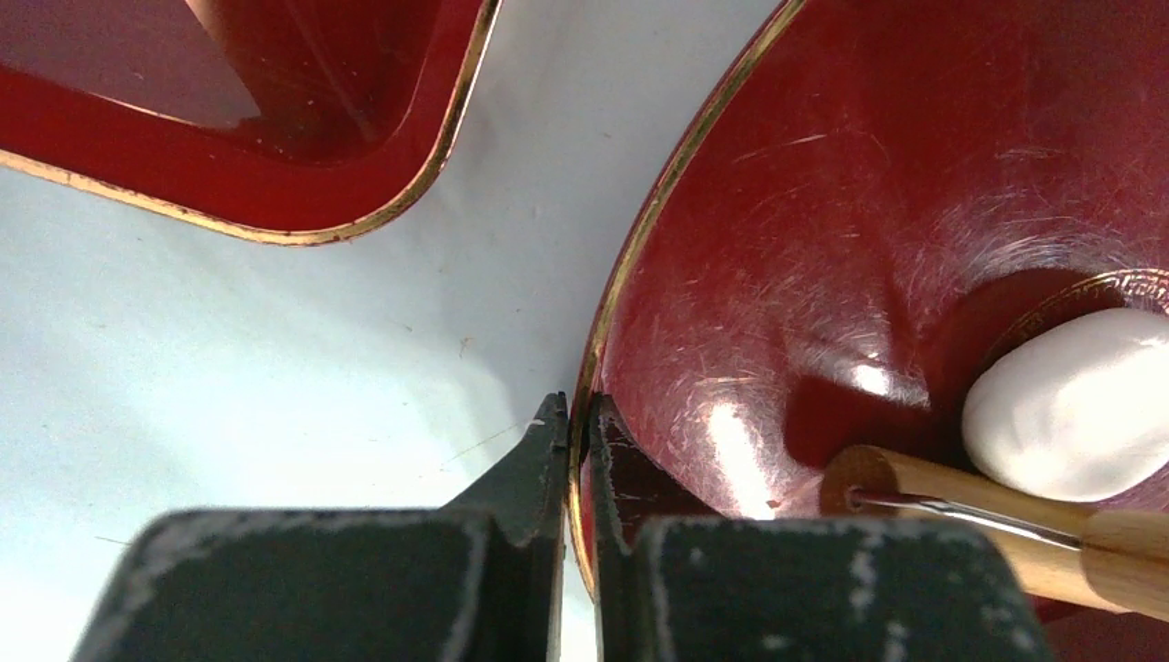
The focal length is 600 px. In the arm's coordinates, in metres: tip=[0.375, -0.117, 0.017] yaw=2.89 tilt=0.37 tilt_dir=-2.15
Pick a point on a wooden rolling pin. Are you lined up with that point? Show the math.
Wooden rolling pin: pixel (1106, 575)
Spot straight below the gripper: (580, 396)
Error right in the picture ≈ 0.112 m
Error up in the picture ≈ -0.023 m
Picture right, in the arm's axes = (cos(yaw), sin(yaw)) = (cos(2.89), sin(2.89)) = (-0.969, 0.249)
Picture up, in the arm's axes = (-sin(yaw), cos(yaw)) = (-0.249, -0.969)
Move = error right × picture right + error up × picture up = 0.112 × (-0.969, 0.249) + (-0.023) × (-0.249, -0.969) = (-0.103, 0.050) m
Target = tip + move = (0.375, -0.117) + (-0.103, 0.050) = (0.272, -0.067) m
Length of the move = √((-0.103)² + 0.050²) = 0.114 m
Lined up (within 0.02 m)? 0.114 ≥ 0.02, so no
